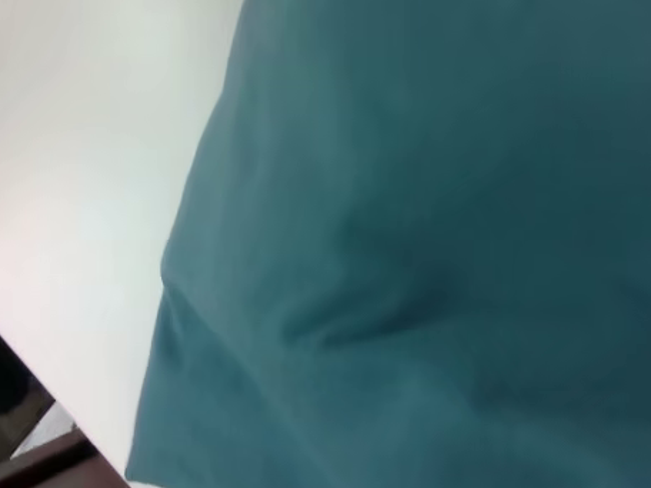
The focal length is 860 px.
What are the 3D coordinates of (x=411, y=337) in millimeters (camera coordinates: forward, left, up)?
(199, -20, -22)

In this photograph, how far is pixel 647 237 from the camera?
19.4 cm

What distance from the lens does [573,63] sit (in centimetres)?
19.6

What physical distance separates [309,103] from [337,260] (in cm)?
4.0

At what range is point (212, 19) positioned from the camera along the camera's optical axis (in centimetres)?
28.6

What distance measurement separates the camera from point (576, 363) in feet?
0.639

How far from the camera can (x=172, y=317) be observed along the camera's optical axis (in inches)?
11.23

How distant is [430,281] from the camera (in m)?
0.199

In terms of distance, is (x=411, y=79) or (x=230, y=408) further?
(x=230, y=408)

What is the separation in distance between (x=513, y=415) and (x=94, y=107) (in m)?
0.189

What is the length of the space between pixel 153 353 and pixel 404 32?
14.4 cm

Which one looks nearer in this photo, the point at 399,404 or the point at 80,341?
the point at 399,404

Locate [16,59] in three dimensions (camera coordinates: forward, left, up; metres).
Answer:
(0.318, 0.111, 0.067)

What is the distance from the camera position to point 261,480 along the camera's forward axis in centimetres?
26.7

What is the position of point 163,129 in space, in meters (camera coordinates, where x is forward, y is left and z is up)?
(0.298, 0.055, 0.039)

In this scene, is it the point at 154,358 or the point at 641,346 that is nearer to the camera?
the point at 641,346

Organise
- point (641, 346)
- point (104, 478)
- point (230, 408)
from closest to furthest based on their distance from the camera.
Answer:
point (641, 346) < point (230, 408) < point (104, 478)

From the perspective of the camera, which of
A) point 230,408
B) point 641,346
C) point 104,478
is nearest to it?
point 641,346

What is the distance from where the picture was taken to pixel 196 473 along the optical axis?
0.282 metres

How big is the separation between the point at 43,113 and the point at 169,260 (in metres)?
0.083

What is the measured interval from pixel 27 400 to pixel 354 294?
3.737 ft

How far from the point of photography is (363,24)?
20.6 centimetres

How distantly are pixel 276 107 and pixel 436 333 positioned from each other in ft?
0.233
